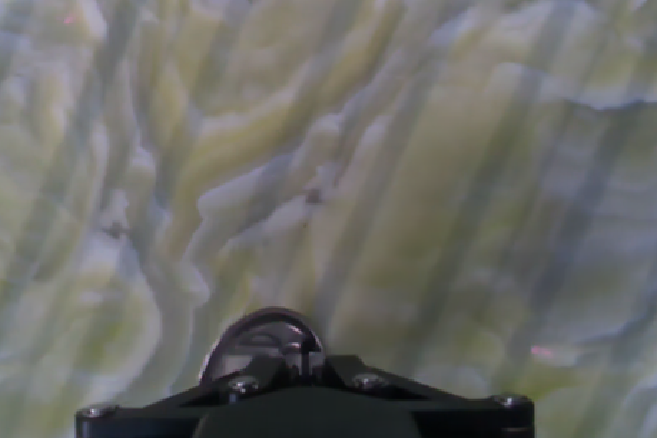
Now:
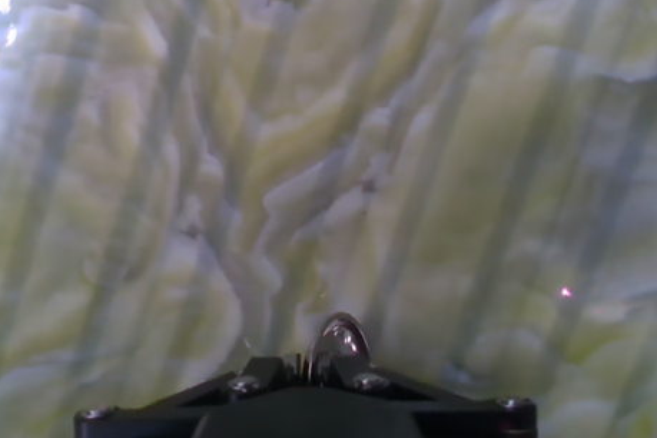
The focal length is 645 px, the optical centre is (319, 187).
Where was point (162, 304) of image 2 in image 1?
[75, 308]
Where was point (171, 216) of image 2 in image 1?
[93, 212]
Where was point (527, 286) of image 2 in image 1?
[475, 320]
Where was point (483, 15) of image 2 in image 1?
[447, 24]
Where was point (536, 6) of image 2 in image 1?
[503, 20]
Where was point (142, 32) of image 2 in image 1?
[81, 9]
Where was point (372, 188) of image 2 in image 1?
[317, 199]
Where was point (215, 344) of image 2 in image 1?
[129, 357]
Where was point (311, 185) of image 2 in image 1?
[250, 190]
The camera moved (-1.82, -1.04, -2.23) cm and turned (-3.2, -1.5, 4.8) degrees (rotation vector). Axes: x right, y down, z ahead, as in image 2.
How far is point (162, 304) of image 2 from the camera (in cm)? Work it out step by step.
Match in image 1: (75, 308)
Lens distortion: small
With the camera's turn undone = (75, 308) rotated by (3.2, 1.5, -4.8) degrees = (106, 289)
Disparity in x = 106 - 162 = -56 px
Pixels from centre = 106 - 319 = -213 px
Depth = (focal length × move right - pixels from centre × move ahead) / disparity = (645 × (-1.82) - (-213) × (-2.23)) / (-56) = (-1173.9 - 474.99) / (-56) = -1648.89 / (-56) = 29.4 cm
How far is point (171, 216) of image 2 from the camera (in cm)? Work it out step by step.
Match in image 1: (93, 212)
Lens distortion: small
With the camera's turn undone = (93, 212) rotated by (3.2, 1.5, -4.8) degrees = (113, 194)
Disparity in x = 113 - 171 = -58 px
Pixels from centre = 113 - 319 = -206 px
Depth = (focal length × move right - pixels from centre × move ahead) / disparity = (645 × (-1.82) - (-206) × (-2.23)) / (-58) = (-1173.9 - 459.38) / (-58) = -1633.28 / (-58) = 28.2 cm
